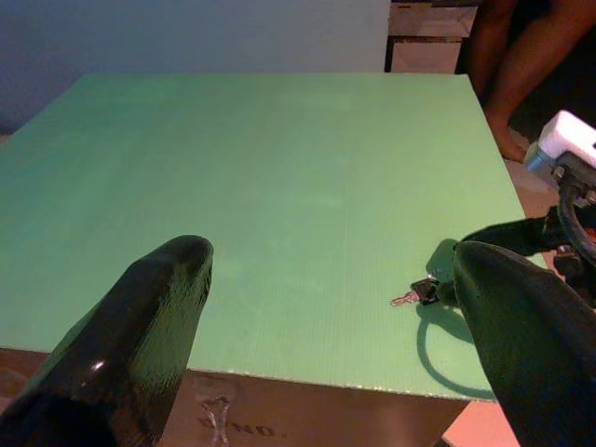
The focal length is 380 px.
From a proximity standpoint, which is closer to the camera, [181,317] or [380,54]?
[181,317]

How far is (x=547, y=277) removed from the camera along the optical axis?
0.241 ft

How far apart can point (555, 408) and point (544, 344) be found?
0.034 ft

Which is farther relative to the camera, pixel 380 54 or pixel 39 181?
pixel 380 54

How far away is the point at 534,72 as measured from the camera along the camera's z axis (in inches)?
38.28

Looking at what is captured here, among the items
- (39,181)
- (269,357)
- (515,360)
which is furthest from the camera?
(39,181)

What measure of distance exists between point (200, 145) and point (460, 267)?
0.397 meters

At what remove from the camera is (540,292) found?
6.9 centimetres

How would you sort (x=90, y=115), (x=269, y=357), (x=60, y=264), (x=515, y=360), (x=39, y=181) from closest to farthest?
(x=515, y=360)
(x=269, y=357)
(x=60, y=264)
(x=39, y=181)
(x=90, y=115)

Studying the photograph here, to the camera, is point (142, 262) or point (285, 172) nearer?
point (142, 262)

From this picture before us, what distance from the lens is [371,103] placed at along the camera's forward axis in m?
0.503

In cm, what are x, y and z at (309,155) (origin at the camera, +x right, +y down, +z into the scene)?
(0.8, -8.3, 42.6)

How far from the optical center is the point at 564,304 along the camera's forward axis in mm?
66

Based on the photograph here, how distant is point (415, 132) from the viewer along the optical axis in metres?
0.454

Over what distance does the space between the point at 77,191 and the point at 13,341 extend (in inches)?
6.67

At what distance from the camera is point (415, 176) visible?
15.67 inches

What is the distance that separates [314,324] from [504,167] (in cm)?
28.1

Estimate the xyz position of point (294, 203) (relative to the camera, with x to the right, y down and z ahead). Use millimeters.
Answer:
(-7, -24, 371)

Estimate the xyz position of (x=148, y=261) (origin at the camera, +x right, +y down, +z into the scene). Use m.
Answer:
(-0.031, 0.007, 0.077)

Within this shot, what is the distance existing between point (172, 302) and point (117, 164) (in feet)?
1.322

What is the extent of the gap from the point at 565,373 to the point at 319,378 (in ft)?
0.701

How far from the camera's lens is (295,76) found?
563 millimetres

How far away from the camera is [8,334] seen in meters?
0.277
